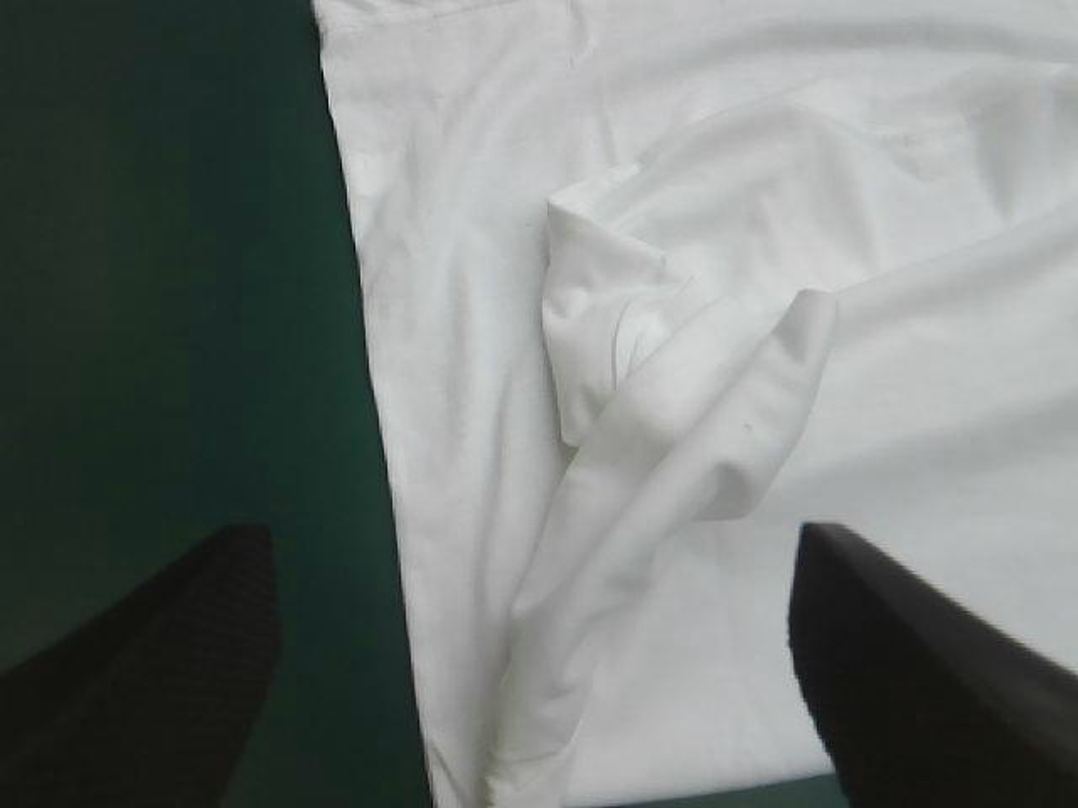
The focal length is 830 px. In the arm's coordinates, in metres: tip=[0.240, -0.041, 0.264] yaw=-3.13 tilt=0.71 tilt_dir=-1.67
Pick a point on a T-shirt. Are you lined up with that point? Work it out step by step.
T-shirt: pixel (708, 337)
Going straight down, the gripper lands at: (498, 625)
Offset right in the image ≈ 0.082 m
Offset up in the image ≈ 0.102 m
Image right, in the arm's axes = (cos(yaw), sin(yaw)) = (cos(-3.13), sin(-3.13)) = (-1.000, -0.012)
Image up, in the arm's axes = (-sin(yaw), cos(yaw)) = (0.012, -1.000)
Move = offset right · image right + offset up · image up = 0.082 · (-1.000, -0.012) + 0.102 · (0.012, -1.000) = (-0.081, -0.103) m
Target = tip + move = (0.240, -0.041) + (-0.081, -0.103) = (0.159, -0.144) m
Distance to move = √((-0.081)² + (-0.103)²) = 0.131 m
Lined up (within 0.02 m)? 0.131 ≥ 0.02, so no
